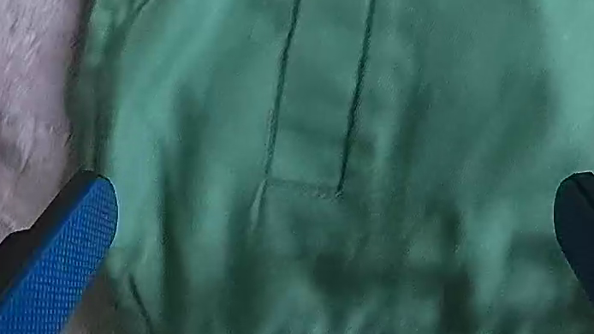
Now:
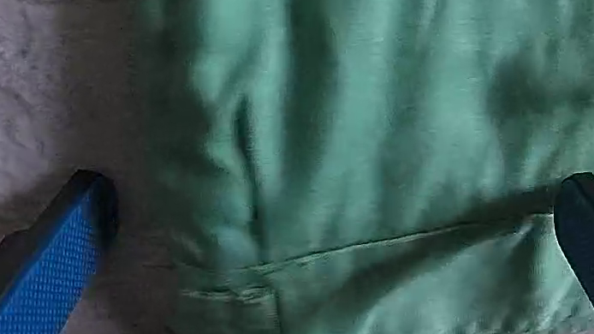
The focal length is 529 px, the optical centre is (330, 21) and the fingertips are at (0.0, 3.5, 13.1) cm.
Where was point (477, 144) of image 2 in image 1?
[303, 307]
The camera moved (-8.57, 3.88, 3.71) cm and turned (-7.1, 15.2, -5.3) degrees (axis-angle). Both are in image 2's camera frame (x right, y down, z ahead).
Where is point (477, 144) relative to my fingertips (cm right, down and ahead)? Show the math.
Same point in image 1: (303, 307)
Lens distortion: large, but it has little effect on this depth
Without the rotation = (303, 307) rotated by (7.1, -15.2, 5.3) degrees = (139, 230)
Disparity in x = 139 - 477 = -338 px
Pixels from centre = 139 - 330 = -191 px
Depth = (focal length * move right - pixels from centre * move ahead) / disparity = (529 * (-8.57) - (-191) * 3.71) / (-338) = (-4533.53 - (-708.61)) / (-338) = -3824.92 / (-338) = 11.3 cm
Right of the camera: about 3.3 cm
Down from the camera: about 2.8 cm
Offset = (right, down, depth) - fingertips = (3.3, 2.8, 11.3) - (0.0, 3.5, 13.1) = (3.3, -0.7, -1.8) cm
Would the fingertips close on that exact spot? maybe
